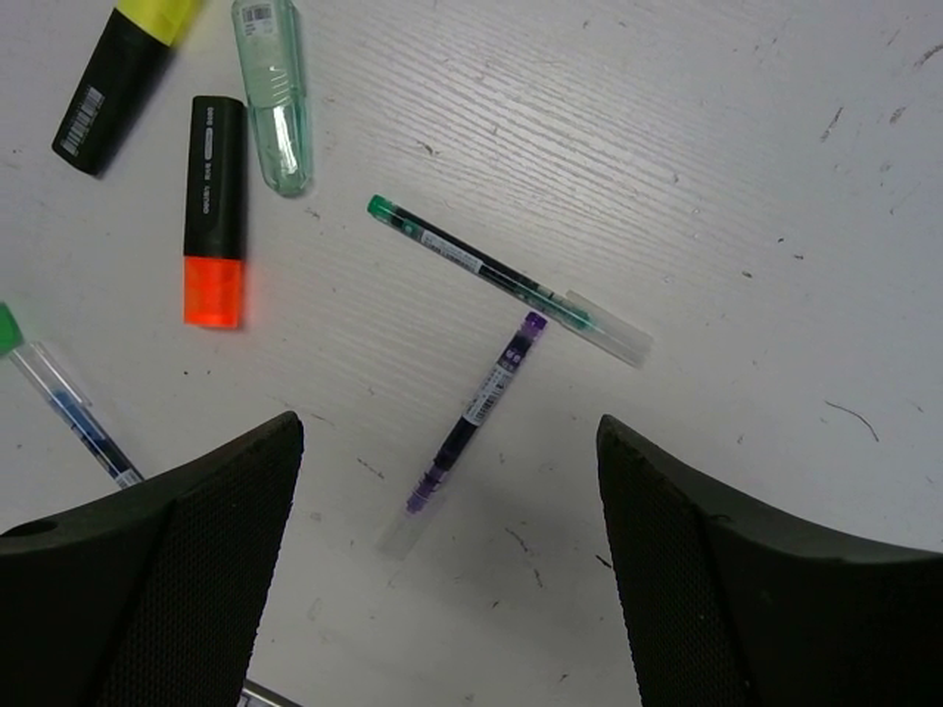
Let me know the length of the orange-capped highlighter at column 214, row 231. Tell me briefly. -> About 4.1 in, I think.
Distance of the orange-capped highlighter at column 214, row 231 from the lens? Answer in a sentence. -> That's 10.4 in.
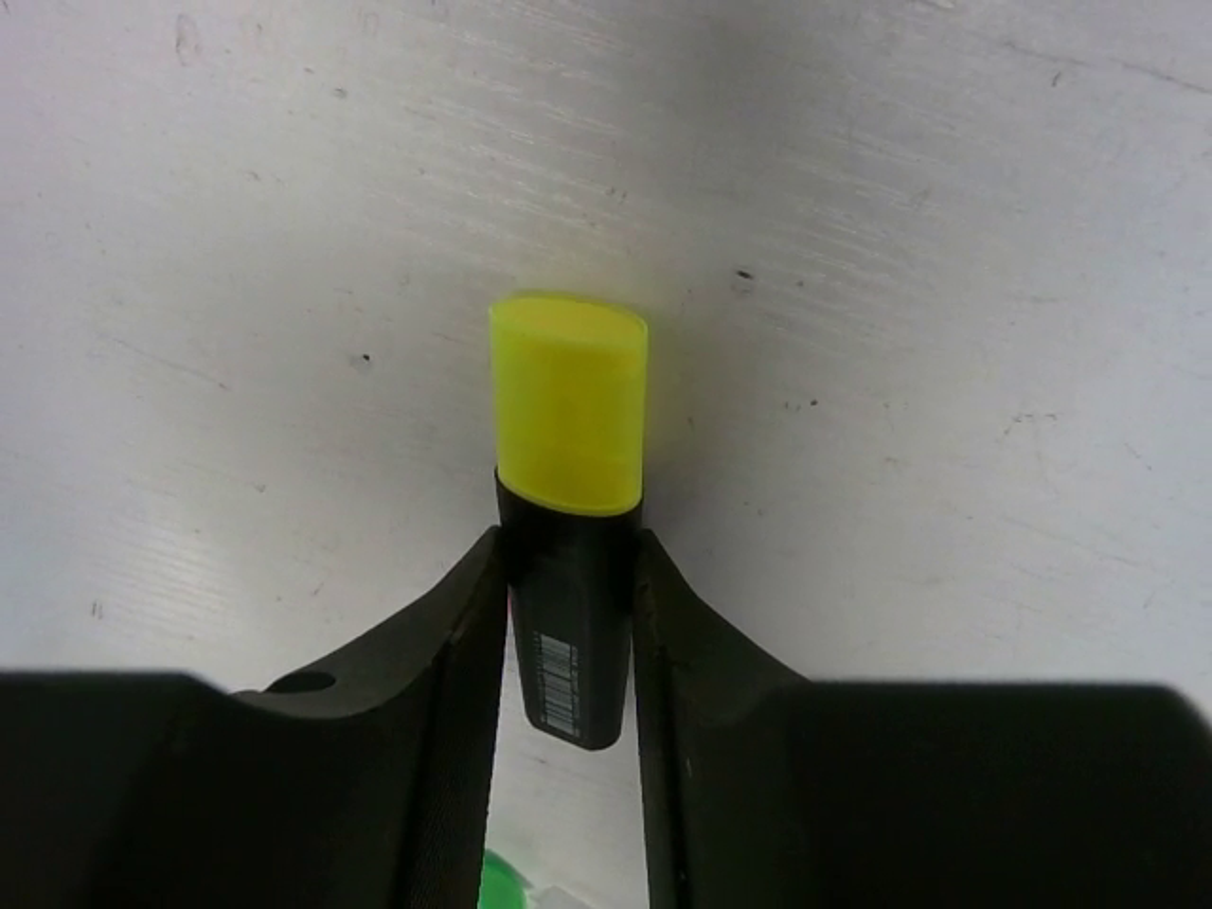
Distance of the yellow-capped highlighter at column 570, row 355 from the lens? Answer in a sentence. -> That's 4.4 in.
